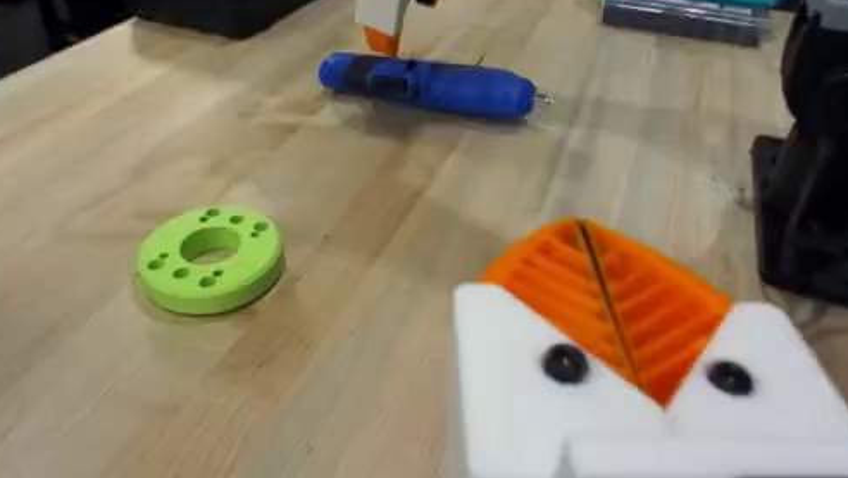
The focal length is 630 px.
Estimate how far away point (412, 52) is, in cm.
69.9
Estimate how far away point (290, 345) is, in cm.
36.4
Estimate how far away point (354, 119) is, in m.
0.575
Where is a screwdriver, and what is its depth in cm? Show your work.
Location: (455, 88)
Endpoints: (319, 69), (534, 99)
Size in the image = sqrt((534 - 319)^2 + (99 - 69)^2) = 217 px
Real size: about 20.5 cm
Depth = focal length * real size / size in the image = 630 * 20.5 / 217 = 59.5 cm
